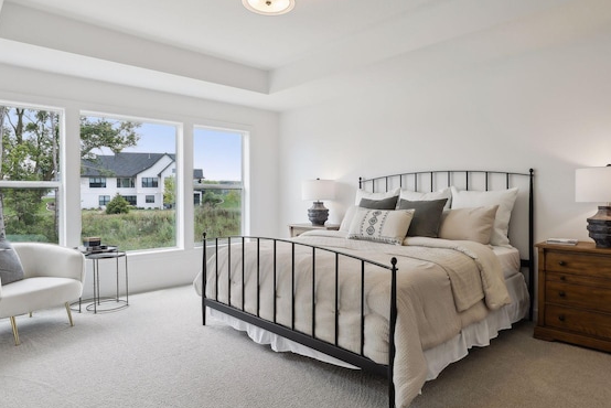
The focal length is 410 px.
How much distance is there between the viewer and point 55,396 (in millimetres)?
2265

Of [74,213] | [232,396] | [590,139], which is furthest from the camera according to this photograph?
[74,213]

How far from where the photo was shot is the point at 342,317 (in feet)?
7.58

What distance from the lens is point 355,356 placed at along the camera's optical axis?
7.31 feet

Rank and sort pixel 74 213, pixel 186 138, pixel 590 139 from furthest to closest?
pixel 186 138 → pixel 74 213 → pixel 590 139

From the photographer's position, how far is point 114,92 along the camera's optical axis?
4400 millimetres

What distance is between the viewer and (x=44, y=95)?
3.97 meters

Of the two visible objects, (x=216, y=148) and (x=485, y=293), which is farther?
(x=216, y=148)

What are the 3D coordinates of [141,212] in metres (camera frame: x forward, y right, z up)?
(4.80, -1.88, -0.09)

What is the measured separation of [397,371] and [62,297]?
272 cm

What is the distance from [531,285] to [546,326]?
0.51 meters

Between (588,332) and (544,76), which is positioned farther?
(544,76)

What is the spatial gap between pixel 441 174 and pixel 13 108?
4.15 metres

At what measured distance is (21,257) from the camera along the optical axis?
11.7 ft

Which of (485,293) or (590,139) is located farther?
(590,139)

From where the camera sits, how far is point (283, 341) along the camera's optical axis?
2733 millimetres

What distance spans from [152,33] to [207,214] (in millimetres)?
2335

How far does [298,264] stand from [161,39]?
255 centimetres

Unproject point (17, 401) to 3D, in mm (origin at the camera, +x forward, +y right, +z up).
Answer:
(2212, -1514, -1039)

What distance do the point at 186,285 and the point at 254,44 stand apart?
2.84 meters

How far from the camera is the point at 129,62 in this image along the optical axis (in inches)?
146

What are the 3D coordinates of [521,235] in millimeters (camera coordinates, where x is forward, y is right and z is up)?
(3576, 1884, -274)

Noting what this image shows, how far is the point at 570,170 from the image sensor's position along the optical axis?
3295 millimetres
